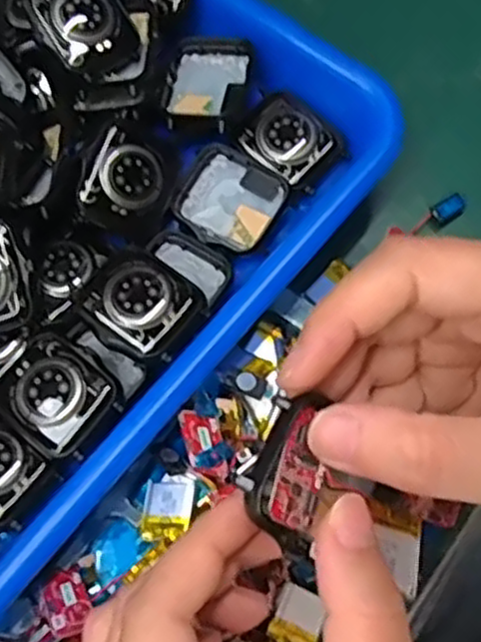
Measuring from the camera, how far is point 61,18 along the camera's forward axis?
0.290 meters

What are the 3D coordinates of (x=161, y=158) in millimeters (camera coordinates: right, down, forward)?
(-31, -64, 291)

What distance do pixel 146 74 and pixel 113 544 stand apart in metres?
0.184

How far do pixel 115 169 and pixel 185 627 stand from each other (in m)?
0.176

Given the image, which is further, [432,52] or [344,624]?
[432,52]

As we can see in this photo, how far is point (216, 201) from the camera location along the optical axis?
302 mm

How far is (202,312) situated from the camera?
0.271 meters

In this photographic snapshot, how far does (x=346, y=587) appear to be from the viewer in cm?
16.5

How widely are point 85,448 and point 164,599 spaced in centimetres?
10.2

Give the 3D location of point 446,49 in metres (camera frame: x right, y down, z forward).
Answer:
(0.099, -0.131, 0.363)

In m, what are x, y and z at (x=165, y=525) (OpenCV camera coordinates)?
(-0.027, 0.072, 0.262)

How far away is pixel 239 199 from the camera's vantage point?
0.989ft

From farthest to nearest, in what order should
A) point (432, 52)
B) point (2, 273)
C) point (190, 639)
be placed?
1. point (432, 52)
2. point (2, 273)
3. point (190, 639)

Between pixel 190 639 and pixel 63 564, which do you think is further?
pixel 63 564

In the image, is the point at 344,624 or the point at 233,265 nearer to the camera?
the point at 344,624

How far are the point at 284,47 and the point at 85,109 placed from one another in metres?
0.087

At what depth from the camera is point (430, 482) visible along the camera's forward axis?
0.175m

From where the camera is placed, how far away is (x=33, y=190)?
283 mm

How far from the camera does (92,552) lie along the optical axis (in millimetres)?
273

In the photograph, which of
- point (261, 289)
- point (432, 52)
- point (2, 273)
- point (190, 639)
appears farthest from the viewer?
point (432, 52)

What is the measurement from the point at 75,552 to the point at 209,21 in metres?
0.224

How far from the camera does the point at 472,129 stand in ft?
1.148

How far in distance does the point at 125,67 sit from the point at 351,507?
0.680 feet
